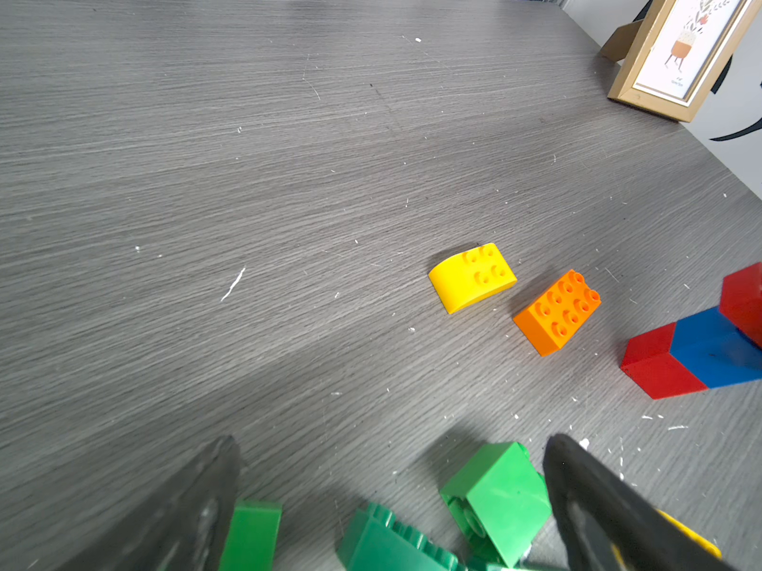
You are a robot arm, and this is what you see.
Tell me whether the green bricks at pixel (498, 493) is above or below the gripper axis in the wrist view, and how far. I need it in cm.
6.4cm down.
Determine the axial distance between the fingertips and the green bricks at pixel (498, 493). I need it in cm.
2.7cm.
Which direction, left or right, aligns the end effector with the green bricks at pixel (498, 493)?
Right.
